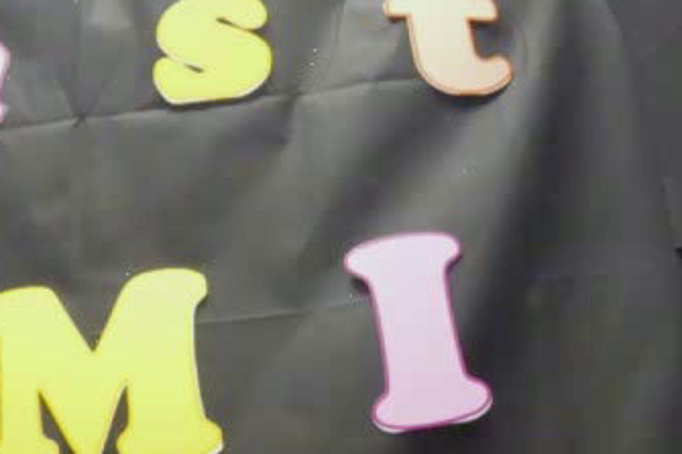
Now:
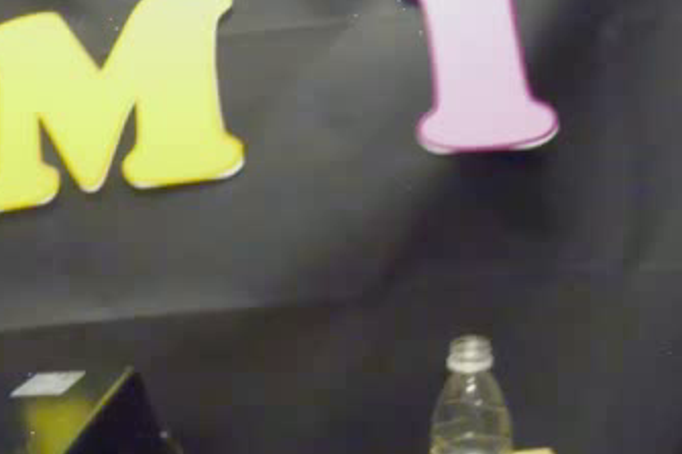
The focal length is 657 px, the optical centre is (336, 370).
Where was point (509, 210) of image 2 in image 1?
out of view
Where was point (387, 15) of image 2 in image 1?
[342, 303]
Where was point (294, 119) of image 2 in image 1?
[265, 407]
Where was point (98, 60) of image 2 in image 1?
[90, 340]
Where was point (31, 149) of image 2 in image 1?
[33, 421]
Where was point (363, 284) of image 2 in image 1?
out of view
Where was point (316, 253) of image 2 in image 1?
out of view
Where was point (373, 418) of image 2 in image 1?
out of view
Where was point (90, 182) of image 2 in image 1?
out of view
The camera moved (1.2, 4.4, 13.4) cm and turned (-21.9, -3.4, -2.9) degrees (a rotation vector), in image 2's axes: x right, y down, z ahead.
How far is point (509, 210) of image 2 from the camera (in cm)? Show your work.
In image 1: out of view, so can't triangulate
Depth ≈ 77.6 cm
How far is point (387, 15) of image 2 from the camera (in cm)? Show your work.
In image 1: (342, 303)
Lens distortion: too large to triangulate
Depth ≈ 70.7 cm
